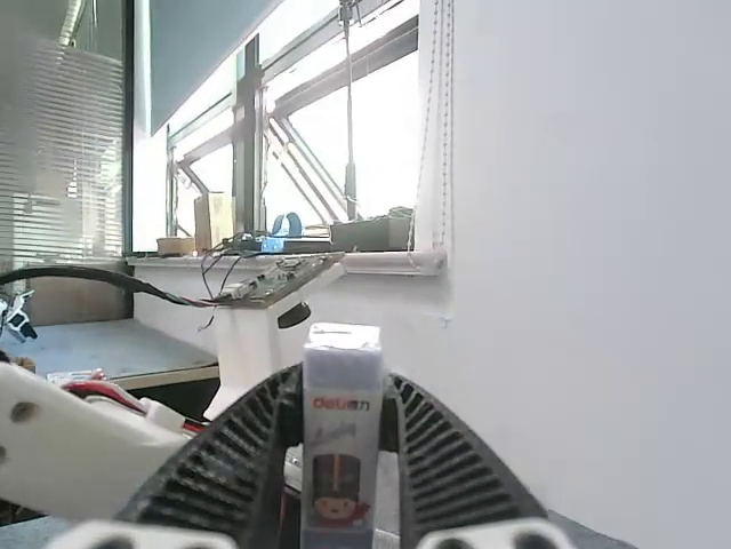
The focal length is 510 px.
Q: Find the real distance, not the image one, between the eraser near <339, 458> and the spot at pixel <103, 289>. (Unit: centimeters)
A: 255.6
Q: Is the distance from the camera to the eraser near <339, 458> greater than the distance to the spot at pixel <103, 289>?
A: No
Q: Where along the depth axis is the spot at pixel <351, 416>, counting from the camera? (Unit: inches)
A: 4.6
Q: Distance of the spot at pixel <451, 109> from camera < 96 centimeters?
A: Yes
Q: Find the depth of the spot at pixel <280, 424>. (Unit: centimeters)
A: 10.9
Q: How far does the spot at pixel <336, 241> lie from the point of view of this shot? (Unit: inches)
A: 35.2
